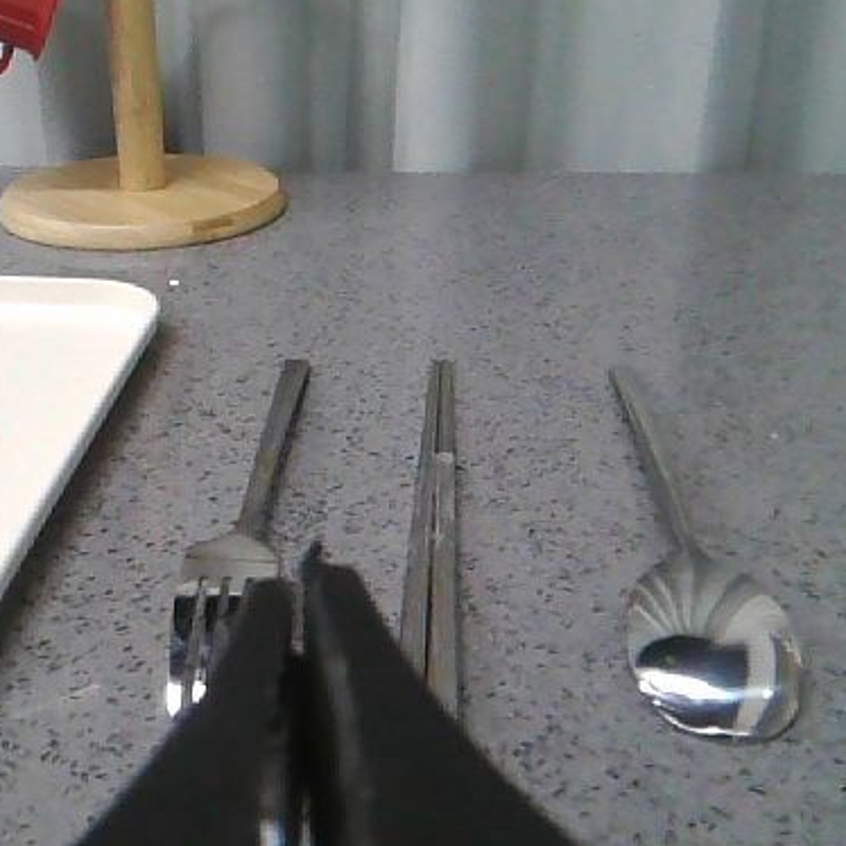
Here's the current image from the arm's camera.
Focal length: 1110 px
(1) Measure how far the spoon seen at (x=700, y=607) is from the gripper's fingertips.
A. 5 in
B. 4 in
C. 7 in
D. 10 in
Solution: C
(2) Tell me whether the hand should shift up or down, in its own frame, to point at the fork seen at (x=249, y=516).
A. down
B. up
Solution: A
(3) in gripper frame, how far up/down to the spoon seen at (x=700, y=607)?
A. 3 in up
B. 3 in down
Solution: B
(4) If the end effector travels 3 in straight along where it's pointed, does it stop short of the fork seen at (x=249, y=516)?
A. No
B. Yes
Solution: B
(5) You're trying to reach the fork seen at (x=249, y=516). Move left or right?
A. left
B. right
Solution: A
